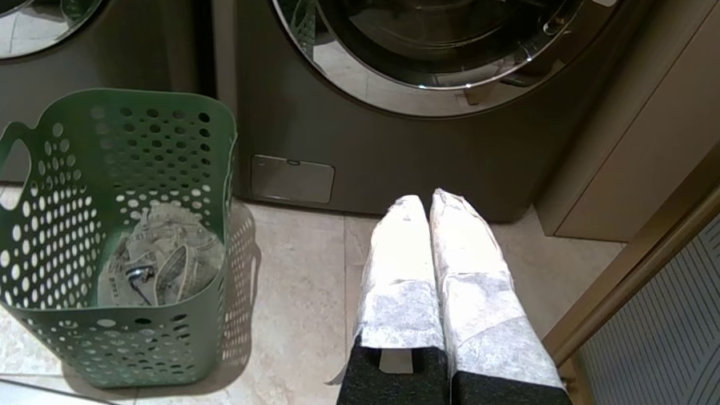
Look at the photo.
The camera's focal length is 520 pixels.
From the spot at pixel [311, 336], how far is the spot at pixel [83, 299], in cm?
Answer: 38.5 centimetres.
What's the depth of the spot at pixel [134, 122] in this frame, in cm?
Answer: 85.8 centimetres.
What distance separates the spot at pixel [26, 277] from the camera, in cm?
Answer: 68.2 centimetres.
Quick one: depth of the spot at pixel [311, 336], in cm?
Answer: 93.1 centimetres.
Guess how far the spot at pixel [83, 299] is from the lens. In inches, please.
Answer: 34.1 inches.
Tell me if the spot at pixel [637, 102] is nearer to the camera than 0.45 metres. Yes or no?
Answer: No.
